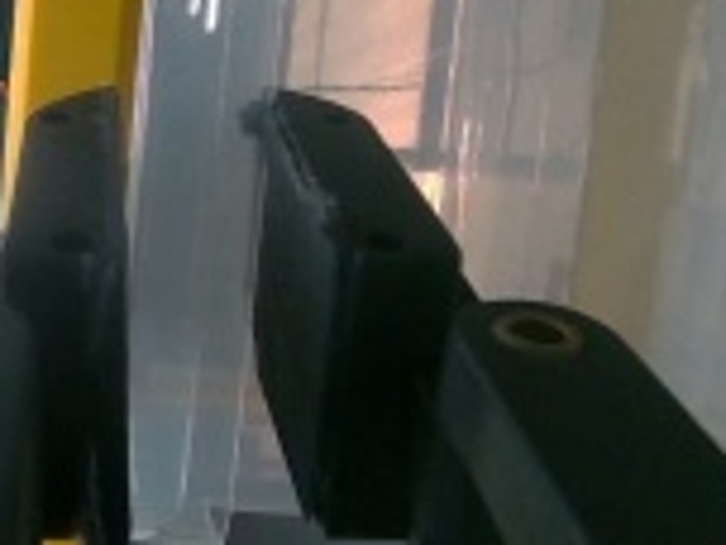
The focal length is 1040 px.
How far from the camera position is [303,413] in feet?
0.323

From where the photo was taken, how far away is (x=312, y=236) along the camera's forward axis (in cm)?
9.8

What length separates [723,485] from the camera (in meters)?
0.074

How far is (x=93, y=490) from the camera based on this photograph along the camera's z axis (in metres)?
0.089

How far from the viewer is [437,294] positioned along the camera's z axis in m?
0.093

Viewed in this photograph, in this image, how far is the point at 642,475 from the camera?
0.074m

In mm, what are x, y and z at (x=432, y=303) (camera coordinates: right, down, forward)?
(5, 3, 93)

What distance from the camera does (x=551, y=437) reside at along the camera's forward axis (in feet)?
0.248

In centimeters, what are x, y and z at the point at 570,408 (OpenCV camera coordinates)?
(1.4, 1.0, 7.9)

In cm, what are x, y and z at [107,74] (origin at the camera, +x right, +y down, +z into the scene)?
(-4.1, -3.2, 16.2)

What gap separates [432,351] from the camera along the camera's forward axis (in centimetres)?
9.4

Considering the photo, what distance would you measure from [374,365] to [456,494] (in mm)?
13

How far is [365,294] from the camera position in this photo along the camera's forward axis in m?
0.091
